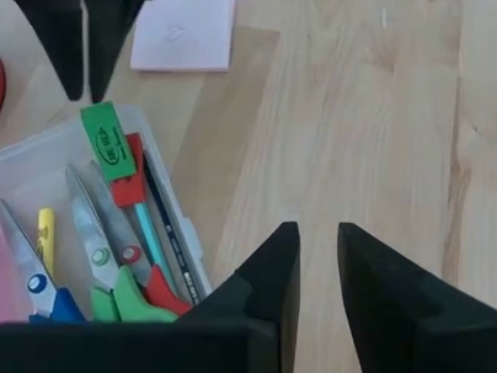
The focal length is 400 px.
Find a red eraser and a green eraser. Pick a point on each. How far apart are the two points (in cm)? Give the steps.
Red eraser: pixel (128, 191), depth ≈ 25.6 cm
Green eraser: pixel (99, 115), depth ≈ 25.5 cm
Difference in the image plane ≈ 5.2 cm
Depth difference = 25.6 - 25.5 = 0.1 cm
Total distance = √(difference in the image plane² + depth difference²) = √(5.2² + 0.1²) = 5.2 cm
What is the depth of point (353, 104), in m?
0.292
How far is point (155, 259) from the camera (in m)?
0.242
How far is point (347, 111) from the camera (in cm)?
29.0
